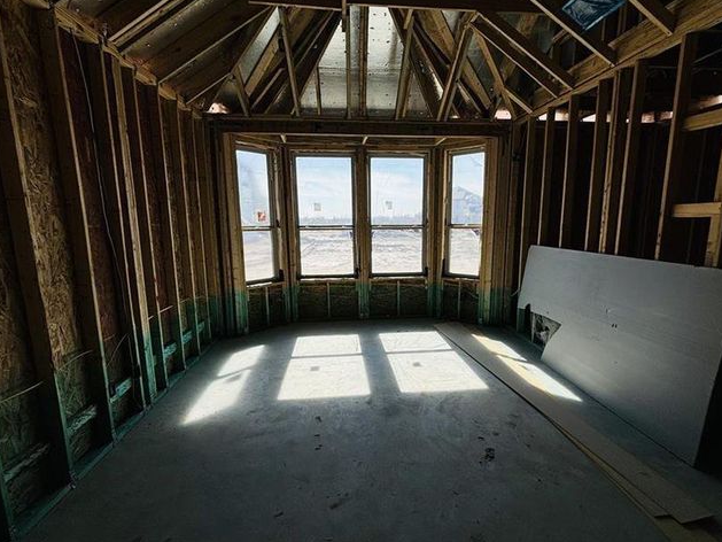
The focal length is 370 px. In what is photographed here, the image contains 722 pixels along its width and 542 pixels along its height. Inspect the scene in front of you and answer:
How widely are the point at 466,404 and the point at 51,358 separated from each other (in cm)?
330

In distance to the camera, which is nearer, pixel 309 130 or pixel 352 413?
pixel 352 413

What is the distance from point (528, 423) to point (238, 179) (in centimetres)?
509

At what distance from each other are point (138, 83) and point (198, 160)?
4.80ft

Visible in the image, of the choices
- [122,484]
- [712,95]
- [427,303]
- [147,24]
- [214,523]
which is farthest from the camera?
[427,303]

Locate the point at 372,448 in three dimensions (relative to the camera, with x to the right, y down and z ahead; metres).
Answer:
(0.10, 1.41, 2.92)

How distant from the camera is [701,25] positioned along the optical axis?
2796 millimetres

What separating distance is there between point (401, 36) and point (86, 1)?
140 inches

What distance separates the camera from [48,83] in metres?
2.74

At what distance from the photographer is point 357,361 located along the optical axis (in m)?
4.79

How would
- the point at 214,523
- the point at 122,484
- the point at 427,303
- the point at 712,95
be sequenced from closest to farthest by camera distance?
the point at 214,523 → the point at 122,484 → the point at 712,95 → the point at 427,303

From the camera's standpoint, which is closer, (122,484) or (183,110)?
(122,484)

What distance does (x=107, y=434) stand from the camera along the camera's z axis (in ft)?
10.1

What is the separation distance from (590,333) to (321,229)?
4.41 meters

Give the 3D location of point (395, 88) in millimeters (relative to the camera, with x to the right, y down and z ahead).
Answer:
(570, -2890, 6052)

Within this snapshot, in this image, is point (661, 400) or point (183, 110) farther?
point (183, 110)

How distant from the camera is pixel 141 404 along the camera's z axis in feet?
11.8

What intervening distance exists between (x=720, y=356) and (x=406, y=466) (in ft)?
7.58

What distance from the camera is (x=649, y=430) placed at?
2.91 meters

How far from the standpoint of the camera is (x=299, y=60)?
5449 millimetres

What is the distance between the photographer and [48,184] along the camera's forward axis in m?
2.74

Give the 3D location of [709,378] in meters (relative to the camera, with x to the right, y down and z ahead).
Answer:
(2.44, 0.75, 2.48)

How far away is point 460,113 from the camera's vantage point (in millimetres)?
6014
